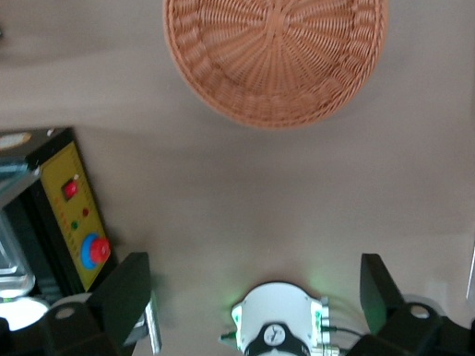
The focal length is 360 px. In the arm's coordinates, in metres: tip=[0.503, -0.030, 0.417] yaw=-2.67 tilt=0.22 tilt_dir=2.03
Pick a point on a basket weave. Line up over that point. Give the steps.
Basket weave: at (275, 5)
Going straight down, the gripper lands at: (275, 77)
Gap right in the picture: about 0.002 m
Gap up in the picture: about 0.102 m
Picture right, in the arm's axes = (cos(yaw), sin(yaw)) = (cos(-2.67), sin(-2.67)) = (-0.891, -0.454)
Picture up, in the arm's axes = (-sin(yaw), cos(yaw)) = (0.454, -0.891)
Move = gap right * picture right + gap up * picture up = 0.002 * (-0.891, -0.454) + 0.102 * (0.454, -0.891) = (0.045, -0.092) m
New position = tip + move = (0.503, -0.030) + (0.045, -0.092) = (0.548, -0.122) m
Length of the move = sqrt(0.045^2 + (-0.092)^2) = 0.102 m
Already lined up (within 0.02 m)? 0.102 >= 0.02, so no
